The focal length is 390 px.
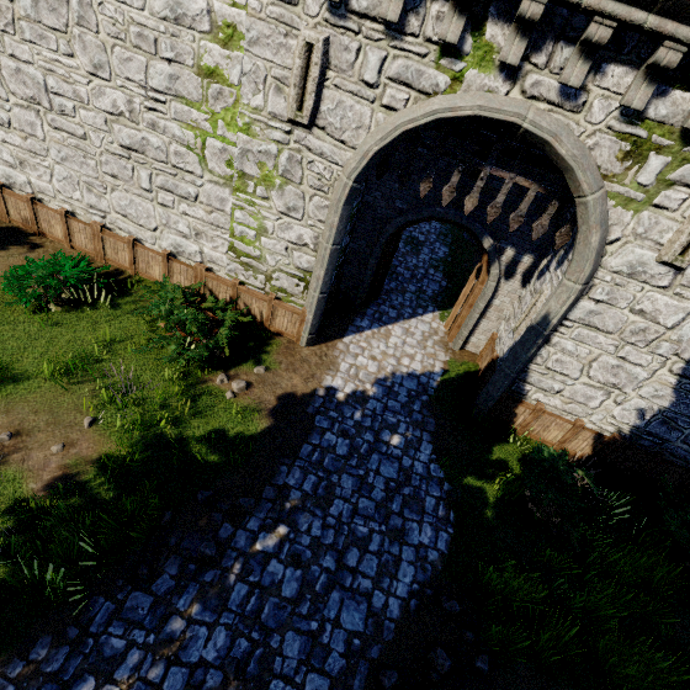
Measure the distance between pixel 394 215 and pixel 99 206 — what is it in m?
7.71

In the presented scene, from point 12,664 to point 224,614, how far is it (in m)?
2.49

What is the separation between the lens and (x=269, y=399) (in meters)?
9.06

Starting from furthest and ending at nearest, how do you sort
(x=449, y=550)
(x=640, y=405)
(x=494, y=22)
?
(x=640, y=405), (x=449, y=550), (x=494, y=22)

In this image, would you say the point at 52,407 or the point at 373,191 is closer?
the point at 52,407

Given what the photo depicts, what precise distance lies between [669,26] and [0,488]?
11842mm

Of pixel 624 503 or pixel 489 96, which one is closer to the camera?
pixel 489 96

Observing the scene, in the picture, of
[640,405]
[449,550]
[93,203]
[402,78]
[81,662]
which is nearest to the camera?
[81,662]

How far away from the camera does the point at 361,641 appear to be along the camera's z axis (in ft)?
20.5

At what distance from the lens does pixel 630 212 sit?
22.0 feet

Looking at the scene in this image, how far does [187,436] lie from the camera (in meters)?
7.93

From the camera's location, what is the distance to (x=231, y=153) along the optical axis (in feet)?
27.2

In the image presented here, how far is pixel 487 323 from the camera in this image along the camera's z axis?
459 inches

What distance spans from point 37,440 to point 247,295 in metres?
5.15

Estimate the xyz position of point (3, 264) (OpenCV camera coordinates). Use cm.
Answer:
(-855, -205, 1001)

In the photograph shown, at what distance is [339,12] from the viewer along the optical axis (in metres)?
6.26

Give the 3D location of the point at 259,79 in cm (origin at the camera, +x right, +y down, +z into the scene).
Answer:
(-161, -501, 722)

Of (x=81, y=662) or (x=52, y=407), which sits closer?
(x=81, y=662)

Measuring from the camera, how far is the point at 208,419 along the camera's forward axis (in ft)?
27.3

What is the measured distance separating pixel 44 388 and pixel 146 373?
175cm

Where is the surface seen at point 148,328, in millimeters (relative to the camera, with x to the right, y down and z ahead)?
(-4765, -429, 9695)

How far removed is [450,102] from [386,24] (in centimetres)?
162

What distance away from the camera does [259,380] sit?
9.40m
